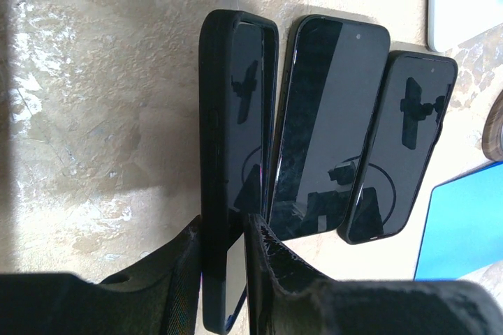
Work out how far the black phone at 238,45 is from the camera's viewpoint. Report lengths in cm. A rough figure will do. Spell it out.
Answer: Thirteen centimetres.
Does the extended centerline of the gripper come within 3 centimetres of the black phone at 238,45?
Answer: No.
